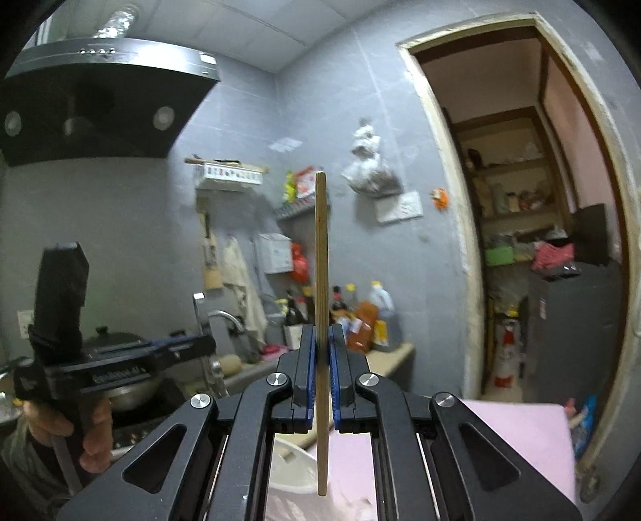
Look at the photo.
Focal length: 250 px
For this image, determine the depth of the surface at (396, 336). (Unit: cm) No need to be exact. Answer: about 82 cm
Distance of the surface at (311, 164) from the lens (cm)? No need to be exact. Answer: about 107 cm
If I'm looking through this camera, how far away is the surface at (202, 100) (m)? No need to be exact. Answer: about 0.50 m
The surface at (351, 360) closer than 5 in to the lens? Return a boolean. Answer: true
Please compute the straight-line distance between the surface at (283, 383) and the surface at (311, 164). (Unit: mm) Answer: about 1123 mm
